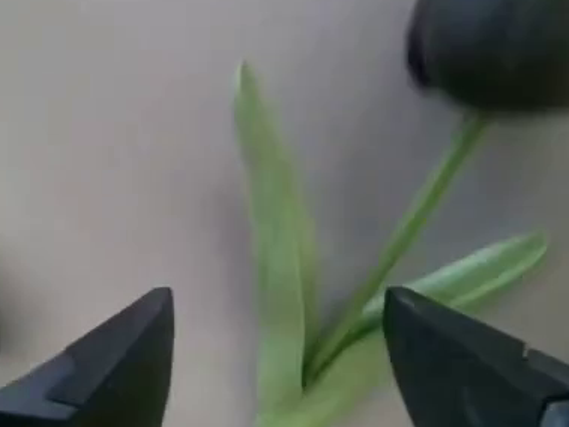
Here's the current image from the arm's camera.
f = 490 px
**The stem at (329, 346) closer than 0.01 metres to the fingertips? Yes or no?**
no

